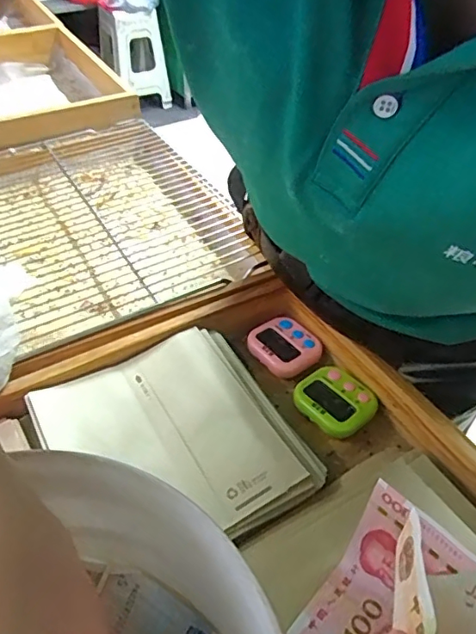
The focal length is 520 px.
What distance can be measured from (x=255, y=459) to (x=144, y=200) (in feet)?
1.533

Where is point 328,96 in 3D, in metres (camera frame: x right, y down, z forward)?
(0.038, -0.092, 0.215)

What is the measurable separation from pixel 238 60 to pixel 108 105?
56.7 cm

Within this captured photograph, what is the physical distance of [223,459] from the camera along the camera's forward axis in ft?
1.309

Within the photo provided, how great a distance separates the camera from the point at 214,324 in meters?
0.493

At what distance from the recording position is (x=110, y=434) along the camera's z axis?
16.49 inches

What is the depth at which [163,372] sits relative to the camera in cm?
45.7

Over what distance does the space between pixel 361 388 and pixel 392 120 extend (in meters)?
0.291

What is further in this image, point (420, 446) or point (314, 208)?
point (420, 446)

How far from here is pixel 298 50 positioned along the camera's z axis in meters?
0.208

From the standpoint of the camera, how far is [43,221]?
0.705 metres

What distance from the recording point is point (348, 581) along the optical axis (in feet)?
1.123

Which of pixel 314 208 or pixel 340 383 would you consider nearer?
pixel 314 208

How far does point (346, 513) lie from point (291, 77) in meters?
0.293

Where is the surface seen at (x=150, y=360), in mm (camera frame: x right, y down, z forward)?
(-79, 39, 466)

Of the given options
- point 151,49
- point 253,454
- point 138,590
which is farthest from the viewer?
point 151,49

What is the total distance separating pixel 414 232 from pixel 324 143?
0.057 metres

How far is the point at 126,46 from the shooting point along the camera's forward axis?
2.388 m

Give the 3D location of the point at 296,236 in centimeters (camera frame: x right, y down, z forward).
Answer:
(3.5, -4.8, 31.3)

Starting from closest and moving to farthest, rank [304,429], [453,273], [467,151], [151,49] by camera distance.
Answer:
[467,151] → [453,273] → [304,429] → [151,49]

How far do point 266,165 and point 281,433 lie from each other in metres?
0.220

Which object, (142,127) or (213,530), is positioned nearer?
(213,530)

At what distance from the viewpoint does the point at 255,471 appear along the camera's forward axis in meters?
0.387
